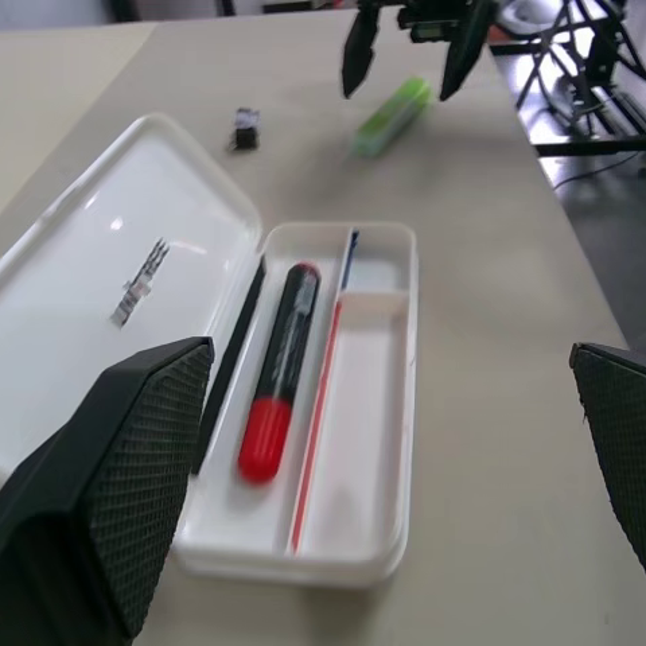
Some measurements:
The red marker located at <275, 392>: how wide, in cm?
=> 1.7
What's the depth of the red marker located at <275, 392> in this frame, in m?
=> 0.232
